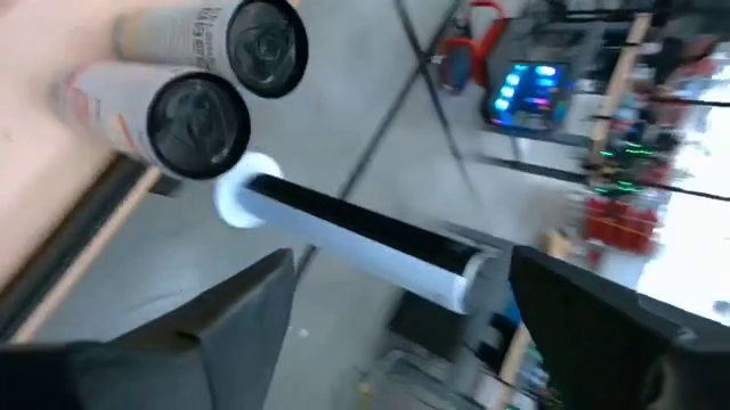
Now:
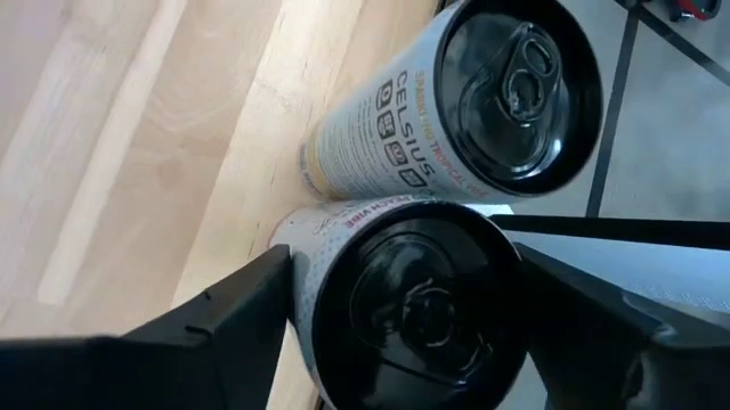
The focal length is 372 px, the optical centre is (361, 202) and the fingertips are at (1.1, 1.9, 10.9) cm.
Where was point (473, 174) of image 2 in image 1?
[237, 77]
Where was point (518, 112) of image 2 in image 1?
[265, 55]
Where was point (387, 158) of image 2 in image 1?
[192, 47]
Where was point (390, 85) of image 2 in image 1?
[209, 10]
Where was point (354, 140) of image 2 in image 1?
[174, 31]
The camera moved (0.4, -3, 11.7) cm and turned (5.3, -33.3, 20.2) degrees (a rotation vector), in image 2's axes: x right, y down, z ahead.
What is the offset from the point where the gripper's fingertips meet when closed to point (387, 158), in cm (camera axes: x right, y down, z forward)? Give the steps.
Match in image 1: (192, 47)
Lens distortion: small, but the shift is too small to rely on once the turn is undone
Estimated depth ≈ 11.5 cm
Right of the camera = (x - centre x) * depth / focal length = (387 - 361) * 11.5 / 372 = 0.8 cm
Down from the camera = (y - centre y) * depth / focal length = (158 - 202) * 11.5 / 372 = -1.4 cm
From the fingertips = (right, down, depth) - fingertips = (0.8, -1.4, 11.5) - (1.1, 1.9, 10.9) = (-0.3, -3.3, 0.6) cm
Is that point where the fingertips would close? no
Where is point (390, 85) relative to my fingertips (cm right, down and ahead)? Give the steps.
Match in image 1: (209, 10)
Lens distortion: small, but the shift is too small to rely on once the turn is undone
Estimated depth ≈ 10.7 cm
Right of the camera = (x - centre x) * depth / focal length = (390 - 361) * 10.7 / 372 = 0.8 cm
Down from the camera = (y - centre y) * depth / focal length = (85 - 202) * 10.7 / 372 = -3.4 cm
From the fingertips = (right, down, depth) - fingertips = (0.8, -3.4, 10.7) - (1.1, 1.9, 10.9) = (-0.3, -5.3, -0.2) cm
Is that point where the fingertips would close? no
